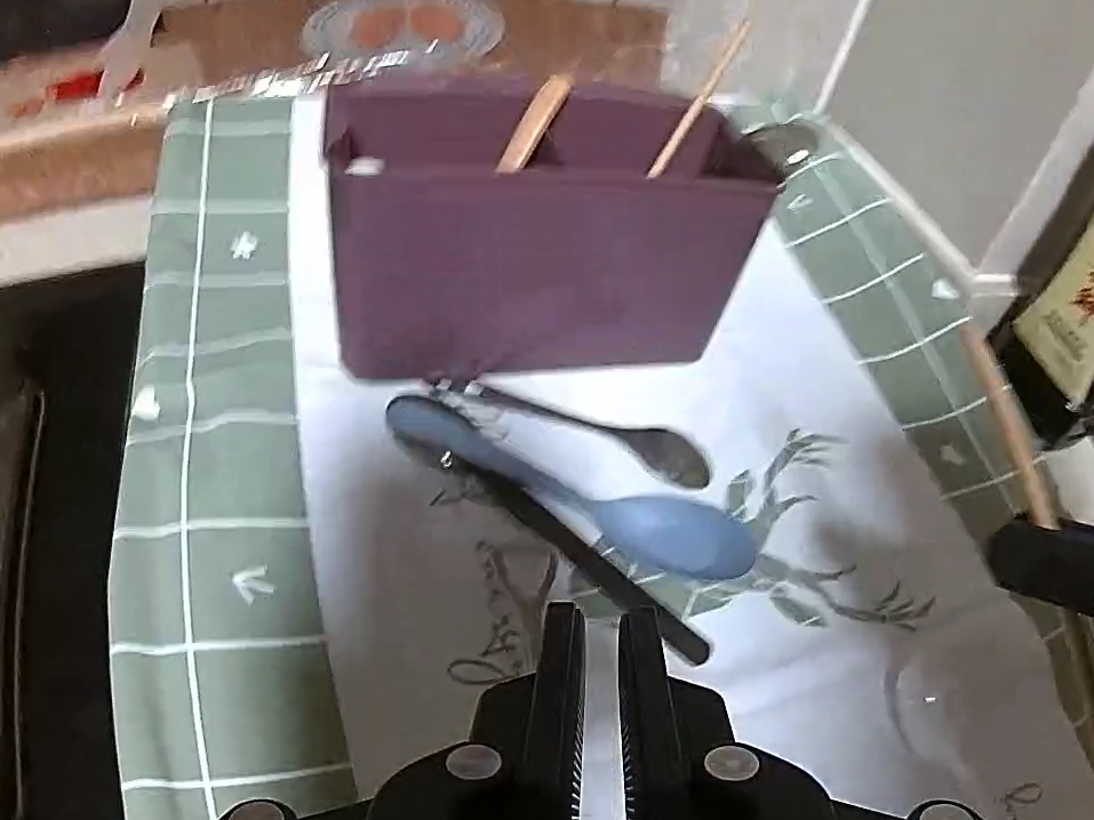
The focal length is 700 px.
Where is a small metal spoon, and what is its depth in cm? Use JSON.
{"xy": [660, 451], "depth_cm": 31.2}
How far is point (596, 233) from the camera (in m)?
0.268
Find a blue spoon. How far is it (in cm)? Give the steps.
Position in the image: (672, 533)
Edges: (386, 424), (753, 564)
Size in pixels = sqrt((753 - 386)^2 + (564 - 424)^2) = 393 px
Real size ≈ 16.3 cm
Depth = focal length * real size / size in pixels = 700 * 16.3 / 393 = 29.0 cm
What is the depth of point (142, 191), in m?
0.344
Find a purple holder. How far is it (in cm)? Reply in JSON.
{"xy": [577, 260], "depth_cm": 27.7}
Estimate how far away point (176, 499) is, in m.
0.232
